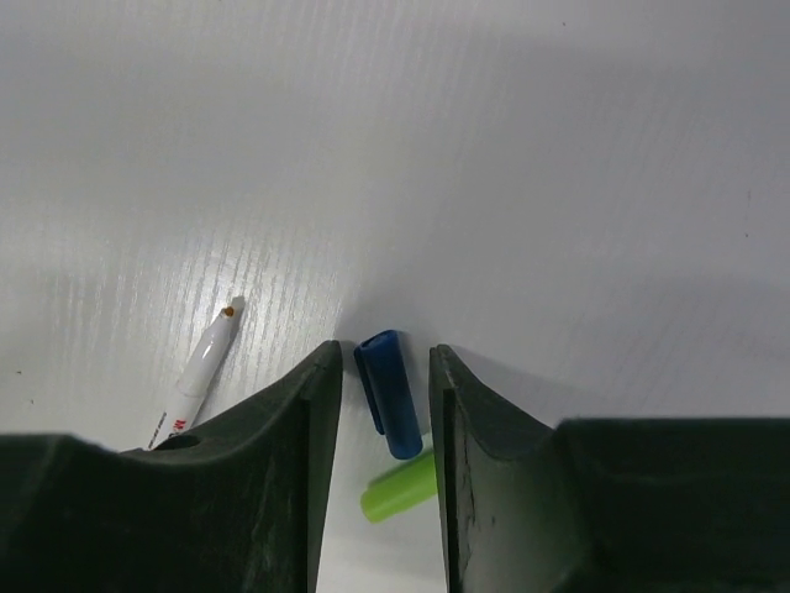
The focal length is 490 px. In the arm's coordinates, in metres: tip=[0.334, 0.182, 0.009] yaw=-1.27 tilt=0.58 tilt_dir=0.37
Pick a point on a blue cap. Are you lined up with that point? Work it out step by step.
Blue cap: at (379, 358)
Going straight down, the gripper lands at: (394, 347)
Gap right in the picture ≈ -0.004 m
Gap up in the picture ≈ 0.000 m
Picture right, in the arm's axes = (cos(yaw), sin(yaw)) = (cos(-1.27), sin(-1.27)) = (0.296, -0.955)
Picture up, in the arm's axes = (-sin(yaw), cos(yaw)) = (0.955, 0.296)
Move = gap right × picture right + gap up × picture up = -0.004 × (0.296, -0.955) + 0.000 × (0.955, 0.296) = (-0.001, 0.004) m
Goal = tip + move = (0.334, 0.182) + (-0.001, 0.004) = (0.333, 0.186) m
Length of the move = √((-0.001)² + 0.004²) = 0.004 m
Lined up (within 0.02 m)? 0.004 < 0.02, so yes
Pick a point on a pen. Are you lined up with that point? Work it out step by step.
Pen: at (185, 400)
Going straight down, the gripper lands at: (394, 347)
Gap right in the picture ≈ -0.066 m
Gap up in the picture ≈ -0.017 m
Picture right, in the arm's axes = (cos(yaw), sin(yaw)) = (cos(-1.27), sin(-1.27)) = (0.296, -0.955)
Picture up, in the arm's axes = (-sin(yaw), cos(yaw)) = (0.955, 0.296)
Move = gap right × picture right + gap up × picture up = -0.066 × (0.296, -0.955) + (-0.017) × (0.955, 0.296) = (-0.036, 0.058) m
Goal = tip + move = (0.334, 0.182) + (-0.036, 0.058) = (0.298, 0.240) m
Length of the move = √((-0.036)² + 0.058²) = 0.068 m
Lined up (within 0.02 m)? 0.068 ≥ 0.02, so no
